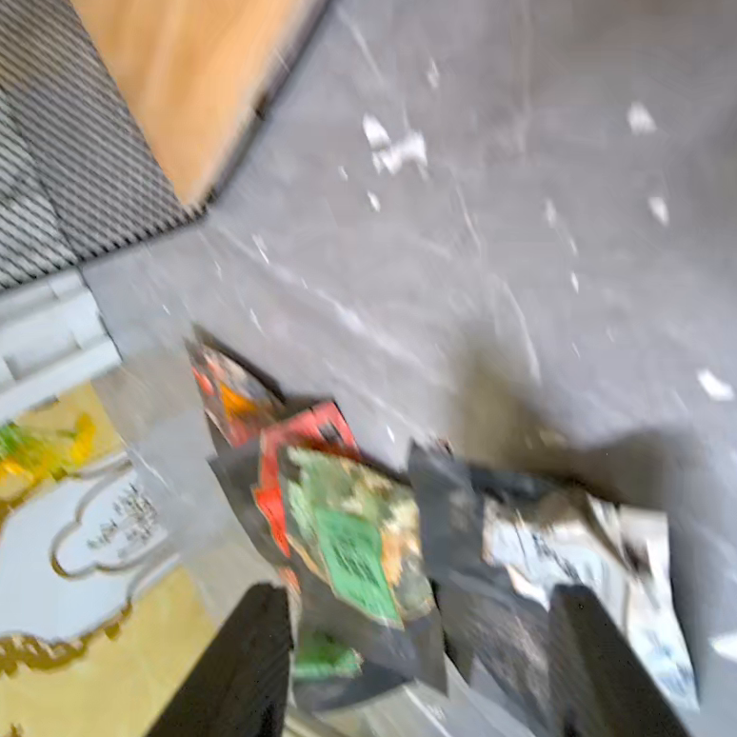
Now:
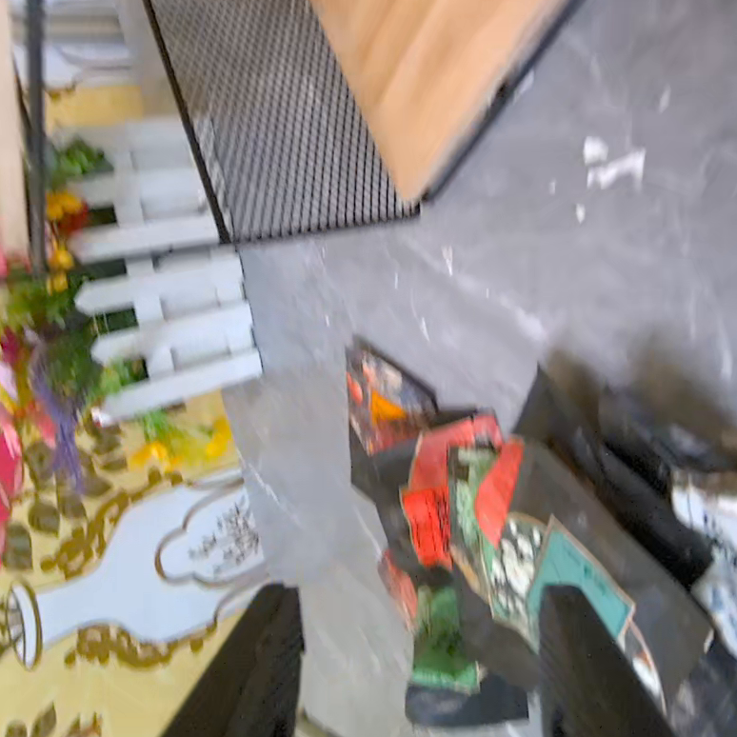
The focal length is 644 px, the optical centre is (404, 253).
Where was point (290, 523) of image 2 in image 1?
[180, 502]
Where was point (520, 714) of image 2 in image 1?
[406, 676]
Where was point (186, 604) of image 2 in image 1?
[93, 594]
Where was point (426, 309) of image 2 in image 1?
[253, 299]
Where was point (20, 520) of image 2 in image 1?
out of view
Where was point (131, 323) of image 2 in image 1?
out of view
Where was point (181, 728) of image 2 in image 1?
on the gripper
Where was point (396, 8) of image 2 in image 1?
out of view
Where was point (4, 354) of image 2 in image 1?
out of view
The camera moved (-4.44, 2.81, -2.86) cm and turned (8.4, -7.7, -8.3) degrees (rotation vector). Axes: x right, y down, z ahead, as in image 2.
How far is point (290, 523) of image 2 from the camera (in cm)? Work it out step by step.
Same point in image 1: (180, 502)
Lens distortion: small, but non-square pixels can throw off triangulation
Estimated depth ~ 51.7 cm
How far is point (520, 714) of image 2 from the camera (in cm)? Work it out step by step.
Same point in image 1: (406, 676)
Lens distortion: small, but non-square pixels can throw off triangulation
Estimated depth ~ 29.9 cm
